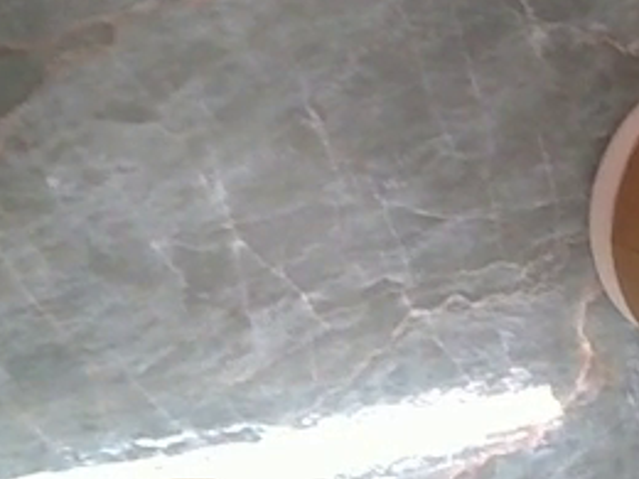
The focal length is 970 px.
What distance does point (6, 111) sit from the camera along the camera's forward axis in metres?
0.16

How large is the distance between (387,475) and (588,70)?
93 millimetres

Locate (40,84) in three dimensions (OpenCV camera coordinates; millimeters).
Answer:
(-45, -26, 163)

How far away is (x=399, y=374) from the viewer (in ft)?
0.64

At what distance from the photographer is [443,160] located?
19.0 cm

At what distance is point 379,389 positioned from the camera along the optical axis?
0.636ft

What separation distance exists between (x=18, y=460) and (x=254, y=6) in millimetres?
88

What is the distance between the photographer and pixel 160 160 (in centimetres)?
17.2

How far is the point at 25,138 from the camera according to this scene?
6.45 inches

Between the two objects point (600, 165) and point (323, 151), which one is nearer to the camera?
point (323, 151)

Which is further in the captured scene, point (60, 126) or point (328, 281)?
point (328, 281)

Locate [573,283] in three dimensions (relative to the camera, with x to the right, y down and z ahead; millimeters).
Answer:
(55, 9, 205)

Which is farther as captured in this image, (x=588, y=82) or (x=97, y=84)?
(x=588, y=82)

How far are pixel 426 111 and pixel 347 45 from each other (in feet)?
0.07

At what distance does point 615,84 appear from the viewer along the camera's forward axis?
200 millimetres

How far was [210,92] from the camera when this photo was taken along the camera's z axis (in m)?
0.17

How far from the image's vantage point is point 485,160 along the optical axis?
0.633 feet

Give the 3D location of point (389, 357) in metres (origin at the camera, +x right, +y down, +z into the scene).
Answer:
(0.014, 0.023, 0.193)

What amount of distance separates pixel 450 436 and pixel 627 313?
4.7 cm

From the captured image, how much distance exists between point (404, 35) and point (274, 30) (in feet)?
0.08

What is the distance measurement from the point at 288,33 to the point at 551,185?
6.5 centimetres
